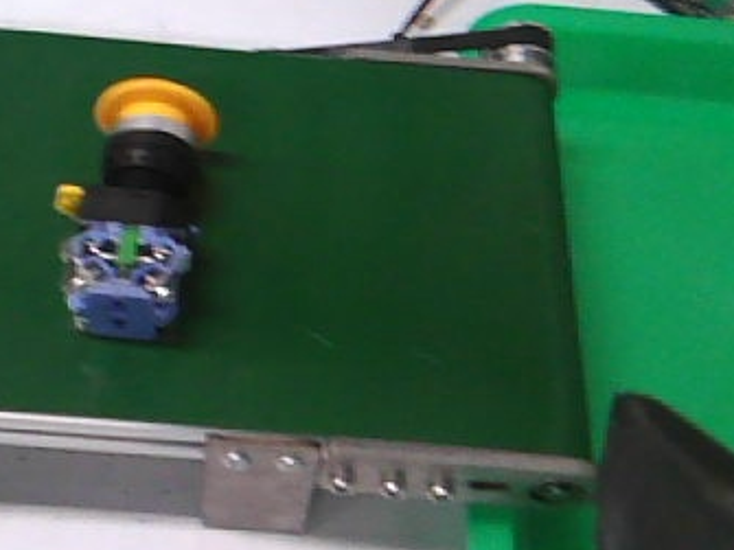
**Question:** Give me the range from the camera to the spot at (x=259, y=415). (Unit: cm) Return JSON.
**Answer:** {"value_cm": 30.8}

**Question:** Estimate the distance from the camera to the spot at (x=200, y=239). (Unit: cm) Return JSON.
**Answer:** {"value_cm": 33.6}

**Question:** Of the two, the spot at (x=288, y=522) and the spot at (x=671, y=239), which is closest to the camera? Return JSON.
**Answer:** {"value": "spot at (x=288, y=522)"}

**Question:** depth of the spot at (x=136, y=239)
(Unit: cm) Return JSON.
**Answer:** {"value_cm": 29.6}

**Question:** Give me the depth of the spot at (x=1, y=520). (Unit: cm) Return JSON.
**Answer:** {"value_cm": 35.0}

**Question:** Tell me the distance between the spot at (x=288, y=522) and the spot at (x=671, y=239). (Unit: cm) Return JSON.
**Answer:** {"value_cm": 19.4}

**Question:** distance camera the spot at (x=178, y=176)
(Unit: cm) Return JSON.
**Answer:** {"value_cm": 32.3}

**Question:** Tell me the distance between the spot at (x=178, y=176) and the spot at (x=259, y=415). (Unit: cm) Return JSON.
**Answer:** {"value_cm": 7.6}

